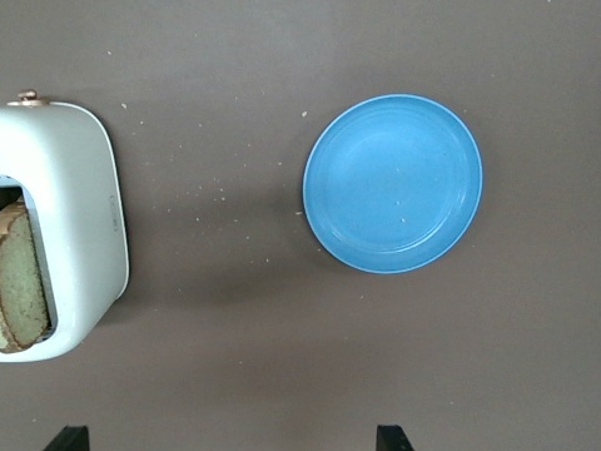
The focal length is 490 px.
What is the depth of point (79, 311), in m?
0.430
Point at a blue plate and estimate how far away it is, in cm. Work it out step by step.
Location: (393, 168)
Edges: (304, 183), (481, 183)
Size in the image = 481 - 304 = 177 px
Actual size ~ 19.6 cm
Distance = focal length * actual size / size in the image = 490 * 19.6 / 177 = 54.3 cm
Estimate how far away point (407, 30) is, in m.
0.507
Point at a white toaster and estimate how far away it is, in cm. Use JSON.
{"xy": [34, 149], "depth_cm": 38.1}
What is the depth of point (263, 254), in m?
0.579
